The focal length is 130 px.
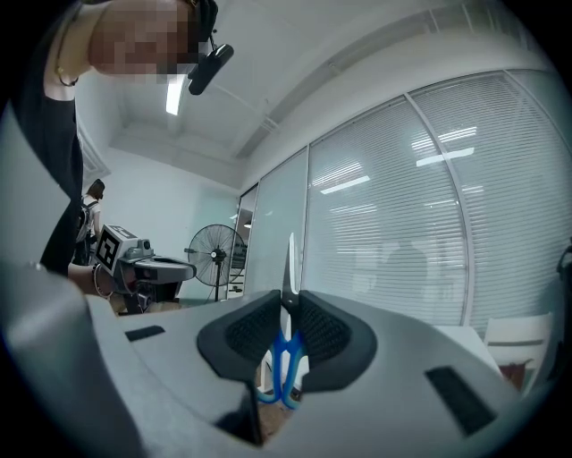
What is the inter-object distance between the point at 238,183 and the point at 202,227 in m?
1.234

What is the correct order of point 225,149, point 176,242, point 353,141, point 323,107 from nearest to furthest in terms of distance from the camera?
point 353,141 → point 323,107 → point 176,242 → point 225,149

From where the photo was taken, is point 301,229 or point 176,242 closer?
point 301,229

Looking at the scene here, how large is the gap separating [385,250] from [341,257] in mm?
290

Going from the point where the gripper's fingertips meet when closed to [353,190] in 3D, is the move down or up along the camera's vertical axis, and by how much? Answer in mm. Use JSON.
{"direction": "up", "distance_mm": 301}

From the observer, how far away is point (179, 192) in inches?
82.09

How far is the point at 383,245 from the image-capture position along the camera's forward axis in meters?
0.681

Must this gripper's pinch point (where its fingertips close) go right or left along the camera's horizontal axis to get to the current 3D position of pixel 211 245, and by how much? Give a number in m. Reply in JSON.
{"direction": "left", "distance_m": 0.957}

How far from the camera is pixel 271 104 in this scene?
1.675 m

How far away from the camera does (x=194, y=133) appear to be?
226.1cm

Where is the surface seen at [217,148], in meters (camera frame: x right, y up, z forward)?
(-1.654, 1.769, 2.648)

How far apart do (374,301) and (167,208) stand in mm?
3082

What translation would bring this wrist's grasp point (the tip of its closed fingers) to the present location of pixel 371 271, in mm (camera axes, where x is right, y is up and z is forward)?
(498, -223, 594)

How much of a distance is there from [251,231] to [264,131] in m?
2.023

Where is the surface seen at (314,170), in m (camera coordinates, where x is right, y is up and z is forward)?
(0.249, 0.541, 1.255)

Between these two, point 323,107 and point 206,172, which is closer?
point 323,107

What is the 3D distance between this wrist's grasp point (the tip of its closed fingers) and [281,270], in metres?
1.230

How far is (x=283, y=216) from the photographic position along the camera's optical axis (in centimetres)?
143.2

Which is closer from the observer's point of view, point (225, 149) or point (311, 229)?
point (311, 229)

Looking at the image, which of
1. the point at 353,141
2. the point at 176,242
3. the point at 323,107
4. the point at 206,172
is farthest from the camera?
the point at 206,172

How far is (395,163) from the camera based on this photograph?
689 mm

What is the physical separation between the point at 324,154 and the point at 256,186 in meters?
1.430

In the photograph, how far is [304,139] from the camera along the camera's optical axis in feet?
4.700

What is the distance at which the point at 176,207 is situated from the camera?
6.663 feet

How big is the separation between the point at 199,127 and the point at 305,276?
338.4 centimetres

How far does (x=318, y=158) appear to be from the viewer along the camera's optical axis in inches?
48.72

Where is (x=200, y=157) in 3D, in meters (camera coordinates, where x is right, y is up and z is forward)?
(-1.898, 1.447, 2.397)
